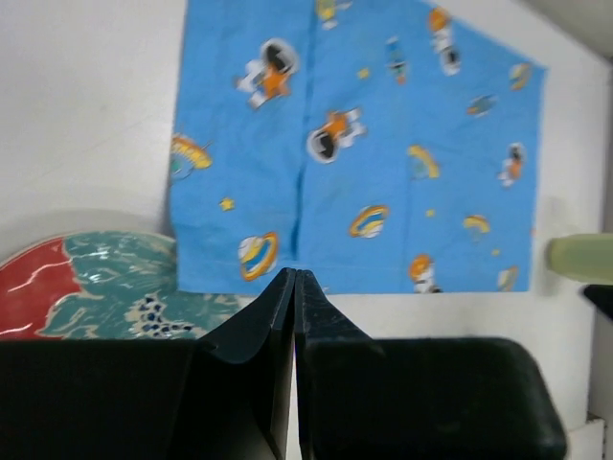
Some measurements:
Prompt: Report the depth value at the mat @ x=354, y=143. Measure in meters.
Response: Approximately 0.410 meters

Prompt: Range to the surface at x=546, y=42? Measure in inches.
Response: Approximately 23.9 inches

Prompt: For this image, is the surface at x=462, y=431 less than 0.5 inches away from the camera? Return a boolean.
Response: False

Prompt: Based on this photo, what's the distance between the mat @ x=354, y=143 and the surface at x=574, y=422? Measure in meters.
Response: Approximately 0.698 meters

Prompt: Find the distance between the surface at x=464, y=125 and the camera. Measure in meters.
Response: Approximately 0.503 meters

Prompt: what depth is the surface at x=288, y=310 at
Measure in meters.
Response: Approximately 0.101 meters

